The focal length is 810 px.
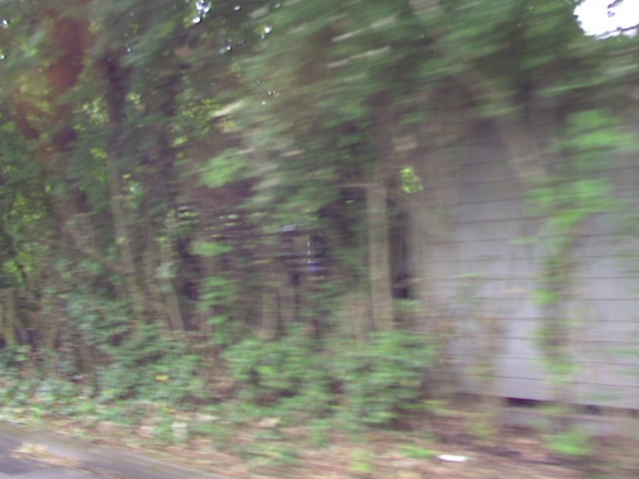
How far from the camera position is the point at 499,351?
490cm

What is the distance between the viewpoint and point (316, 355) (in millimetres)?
5816

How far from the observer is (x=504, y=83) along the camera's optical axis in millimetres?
4833

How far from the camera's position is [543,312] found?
5342mm

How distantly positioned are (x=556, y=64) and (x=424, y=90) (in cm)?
76

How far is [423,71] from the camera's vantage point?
4931mm

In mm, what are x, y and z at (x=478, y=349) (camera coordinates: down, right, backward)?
(647, 966, -4918)

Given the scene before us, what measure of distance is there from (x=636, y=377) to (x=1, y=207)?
6.50 metres

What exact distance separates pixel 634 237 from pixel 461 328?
4.08 feet

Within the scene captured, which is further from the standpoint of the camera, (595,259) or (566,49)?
(595,259)

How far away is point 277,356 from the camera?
5761mm

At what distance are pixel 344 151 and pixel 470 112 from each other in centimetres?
95

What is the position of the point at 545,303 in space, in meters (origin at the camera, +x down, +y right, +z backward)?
(0.41, 1.49, -5.36)

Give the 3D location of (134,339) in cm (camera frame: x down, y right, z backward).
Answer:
(90, -170, -744)

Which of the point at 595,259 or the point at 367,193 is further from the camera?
the point at 367,193

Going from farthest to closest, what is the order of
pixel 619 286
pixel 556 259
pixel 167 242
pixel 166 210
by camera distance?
pixel 167 242 → pixel 166 210 → pixel 619 286 → pixel 556 259

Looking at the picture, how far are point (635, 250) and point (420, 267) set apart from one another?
1952 millimetres

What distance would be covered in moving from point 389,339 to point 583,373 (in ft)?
4.06

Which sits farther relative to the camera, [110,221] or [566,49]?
[110,221]

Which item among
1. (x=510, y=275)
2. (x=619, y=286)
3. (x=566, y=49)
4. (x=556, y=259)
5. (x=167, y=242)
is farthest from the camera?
(x=167, y=242)

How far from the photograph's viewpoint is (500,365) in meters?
5.50

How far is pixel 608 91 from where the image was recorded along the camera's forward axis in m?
4.73

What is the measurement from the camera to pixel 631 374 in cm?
494
